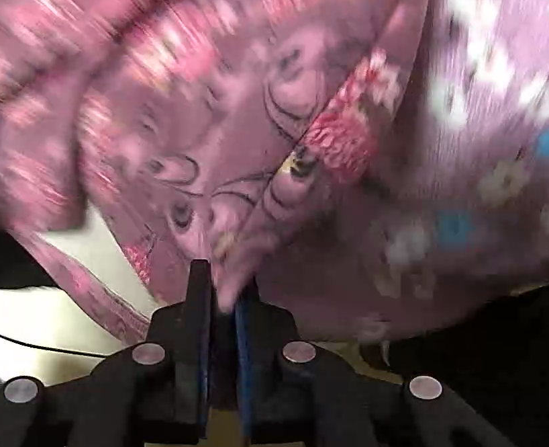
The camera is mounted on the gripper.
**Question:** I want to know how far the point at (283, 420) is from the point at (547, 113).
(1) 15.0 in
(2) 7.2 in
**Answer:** 2

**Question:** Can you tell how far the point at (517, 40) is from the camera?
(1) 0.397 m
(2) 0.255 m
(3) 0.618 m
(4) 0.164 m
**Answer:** 4

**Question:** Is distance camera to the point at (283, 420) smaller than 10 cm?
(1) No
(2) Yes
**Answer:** 2

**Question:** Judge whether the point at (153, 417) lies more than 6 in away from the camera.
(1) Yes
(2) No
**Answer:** 2

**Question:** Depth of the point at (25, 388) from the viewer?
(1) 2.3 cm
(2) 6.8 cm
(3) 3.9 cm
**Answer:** 2

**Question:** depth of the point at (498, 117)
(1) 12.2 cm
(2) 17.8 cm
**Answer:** 2

